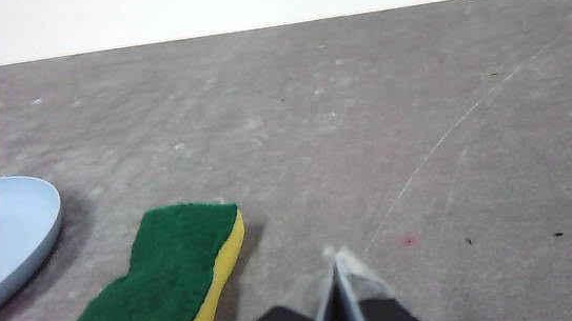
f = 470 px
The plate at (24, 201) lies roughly 0.37 m from the fingertips.
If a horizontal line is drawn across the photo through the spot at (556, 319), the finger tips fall above it.
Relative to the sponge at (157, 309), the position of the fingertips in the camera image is higher.
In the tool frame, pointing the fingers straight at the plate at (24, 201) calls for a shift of 0.26 m left and 0.10 m down.
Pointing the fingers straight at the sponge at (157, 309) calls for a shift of 0.09 m left and 0.09 m down.
